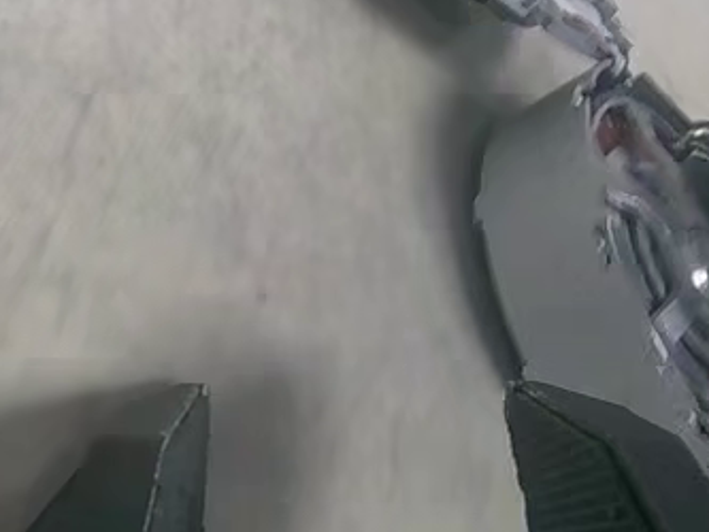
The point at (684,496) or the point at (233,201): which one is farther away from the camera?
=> The point at (233,201).
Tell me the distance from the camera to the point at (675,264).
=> Approximately 0.158 metres.
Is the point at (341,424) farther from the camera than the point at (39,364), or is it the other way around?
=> The point at (341,424).
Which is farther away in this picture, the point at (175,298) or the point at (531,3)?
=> The point at (531,3).
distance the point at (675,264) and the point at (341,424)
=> Approximately 0.074 metres.
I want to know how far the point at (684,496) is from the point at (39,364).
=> Approximately 0.063 metres.
